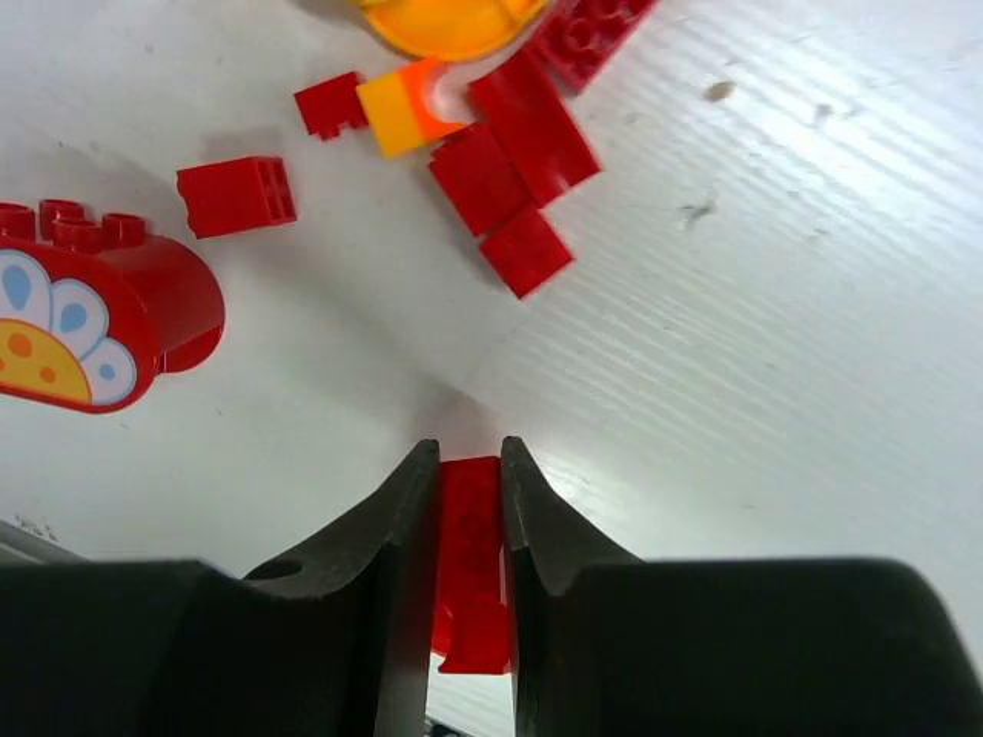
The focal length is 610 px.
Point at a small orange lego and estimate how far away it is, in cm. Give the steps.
Location: (401, 112)
Opposite edges: (398, 70), (426, 145)
Apparent size = √((426 − 398)² + (145 − 70)²) = 80 px
Real size ≈ 1.6 cm
Depth = focal length × real size / apparent size = 610 × 1.6 / 80 = 12.2 cm
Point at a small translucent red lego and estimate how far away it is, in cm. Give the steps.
Location: (473, 528)
Opposite edges: (473, 458), (473, 674)
Apparent size = 674 − 458 = 216 px
Real size ≈ 4.7 cm
Depth = focal length × real size / apparent size = 610 × 4.7 / 216 = 13.3 cm
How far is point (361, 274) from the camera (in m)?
0.157
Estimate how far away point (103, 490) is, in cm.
18.5
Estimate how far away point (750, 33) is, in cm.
13.3
